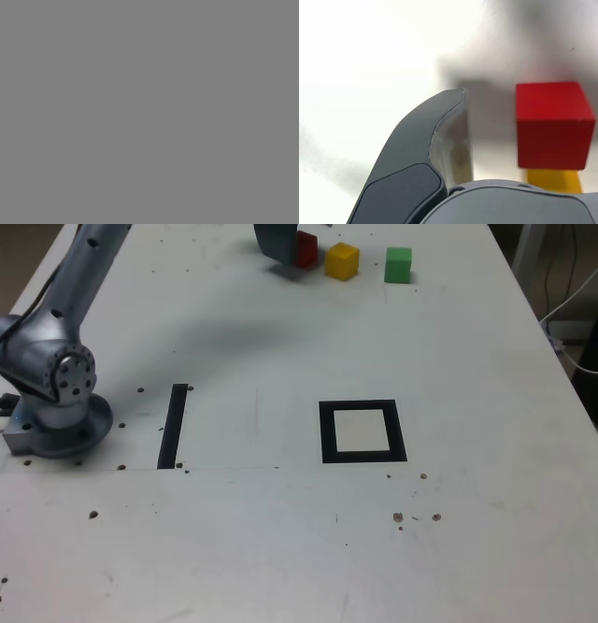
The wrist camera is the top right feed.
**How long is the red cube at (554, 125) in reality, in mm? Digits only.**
54

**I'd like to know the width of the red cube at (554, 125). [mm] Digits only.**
39

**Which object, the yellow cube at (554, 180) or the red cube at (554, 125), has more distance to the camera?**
yellow cube

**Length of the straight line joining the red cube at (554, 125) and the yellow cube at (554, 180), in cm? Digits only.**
7.7

